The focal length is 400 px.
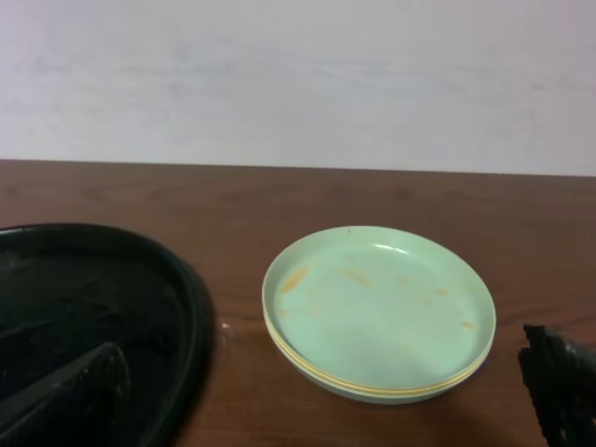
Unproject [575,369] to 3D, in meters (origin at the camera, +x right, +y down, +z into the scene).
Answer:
(0.053, 0.028, 0.075)

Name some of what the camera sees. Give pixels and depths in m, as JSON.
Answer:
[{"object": "plates", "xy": [379, 311], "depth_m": 0.336}]

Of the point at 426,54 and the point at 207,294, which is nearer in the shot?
the point at 207,294

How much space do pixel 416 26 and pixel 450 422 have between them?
462 mm

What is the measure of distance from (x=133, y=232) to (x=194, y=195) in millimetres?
132

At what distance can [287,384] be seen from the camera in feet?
0.95

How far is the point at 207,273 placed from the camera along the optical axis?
1.308 feet

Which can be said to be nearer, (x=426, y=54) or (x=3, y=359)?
(x=3, y=359)

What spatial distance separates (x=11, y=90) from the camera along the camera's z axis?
59.0 cm

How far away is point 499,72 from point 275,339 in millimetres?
474

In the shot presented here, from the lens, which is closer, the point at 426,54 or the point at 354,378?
the point at 354,378

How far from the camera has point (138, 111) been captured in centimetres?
59.2

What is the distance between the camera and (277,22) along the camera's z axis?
0.52 metres

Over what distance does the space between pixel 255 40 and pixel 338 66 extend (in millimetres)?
115

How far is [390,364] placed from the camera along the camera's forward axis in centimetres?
29.3

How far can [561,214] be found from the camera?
1.643 ft

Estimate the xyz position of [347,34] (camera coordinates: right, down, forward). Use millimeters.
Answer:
(64, -247, 521)

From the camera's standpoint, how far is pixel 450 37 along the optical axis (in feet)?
1.69
